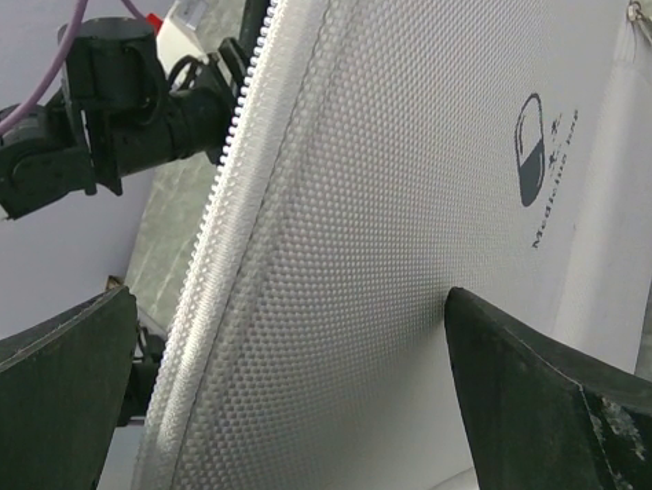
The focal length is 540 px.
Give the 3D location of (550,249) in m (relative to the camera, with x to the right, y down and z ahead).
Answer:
(0.085, 0.002, 0.207)

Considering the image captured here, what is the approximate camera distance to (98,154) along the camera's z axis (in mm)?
408

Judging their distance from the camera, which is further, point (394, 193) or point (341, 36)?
point (394, 193)

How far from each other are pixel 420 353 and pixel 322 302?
0.145ft

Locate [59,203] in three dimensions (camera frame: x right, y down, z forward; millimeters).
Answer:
(-398, -63, 793)

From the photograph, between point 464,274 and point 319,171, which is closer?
point 319,171

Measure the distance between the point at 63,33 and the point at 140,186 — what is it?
51.0 centimetres

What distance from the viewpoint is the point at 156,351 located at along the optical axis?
0.702m

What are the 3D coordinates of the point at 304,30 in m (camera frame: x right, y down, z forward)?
(-0.004, -0.039, 0.097)

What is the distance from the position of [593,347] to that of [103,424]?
219mm

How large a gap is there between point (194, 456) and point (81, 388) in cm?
3.0

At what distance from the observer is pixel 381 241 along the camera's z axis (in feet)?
0.405

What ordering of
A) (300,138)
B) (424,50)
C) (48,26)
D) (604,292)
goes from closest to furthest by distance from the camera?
(300,138)
(424,50)
(604,292)
(48,26)

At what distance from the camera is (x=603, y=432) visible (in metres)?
0.069

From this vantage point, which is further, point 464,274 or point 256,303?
point 464,274

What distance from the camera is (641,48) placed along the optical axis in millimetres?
263

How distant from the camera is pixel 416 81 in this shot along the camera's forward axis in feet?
0.397

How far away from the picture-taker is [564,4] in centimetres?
17.3

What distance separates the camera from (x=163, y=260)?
76.3cm

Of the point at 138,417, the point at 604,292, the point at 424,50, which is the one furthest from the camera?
the point at 138,417

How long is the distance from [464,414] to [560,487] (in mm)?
51

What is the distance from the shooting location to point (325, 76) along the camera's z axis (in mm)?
100
